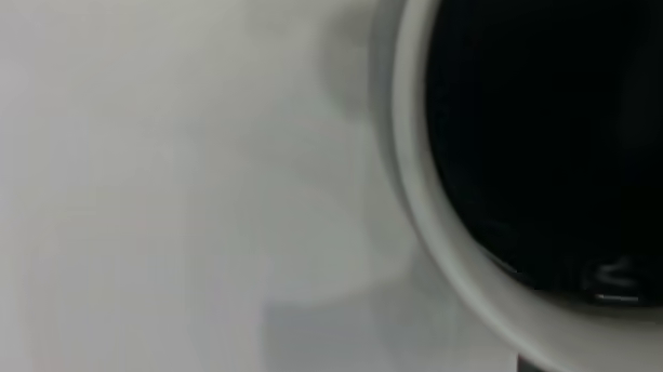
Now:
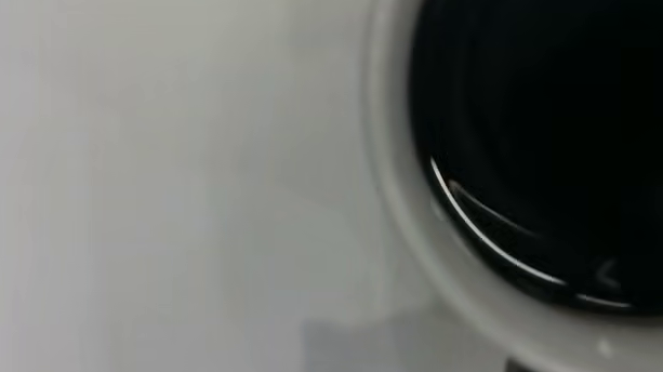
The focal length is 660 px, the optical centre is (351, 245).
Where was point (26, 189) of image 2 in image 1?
out of view
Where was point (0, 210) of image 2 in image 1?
out of view
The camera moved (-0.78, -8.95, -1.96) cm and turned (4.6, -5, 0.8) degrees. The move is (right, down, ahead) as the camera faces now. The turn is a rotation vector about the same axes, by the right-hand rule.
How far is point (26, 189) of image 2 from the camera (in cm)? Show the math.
In image 1: out of view, so can't triangulate
Depth by eye ≈ 20.7 cm
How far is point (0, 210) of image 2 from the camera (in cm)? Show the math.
In image 1: out of view, so can't triangulate
Depth by eye ≈ 21.0 cm
